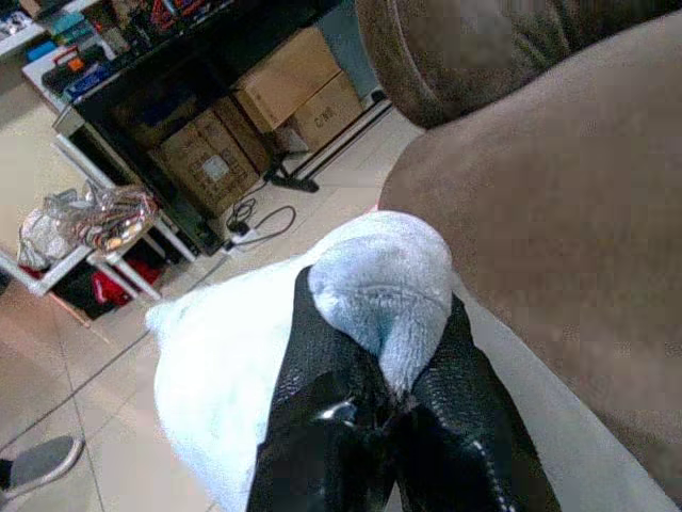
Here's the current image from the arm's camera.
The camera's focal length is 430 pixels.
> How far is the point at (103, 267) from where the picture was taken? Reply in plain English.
173.0 cm, roughly.
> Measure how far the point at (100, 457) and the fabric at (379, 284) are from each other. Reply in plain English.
Somewhere around 130.5 cm.
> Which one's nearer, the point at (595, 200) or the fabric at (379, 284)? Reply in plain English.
The fabric at (379, 284), by the look of it.
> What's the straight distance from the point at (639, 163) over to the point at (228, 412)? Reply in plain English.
About 33.1 cm.
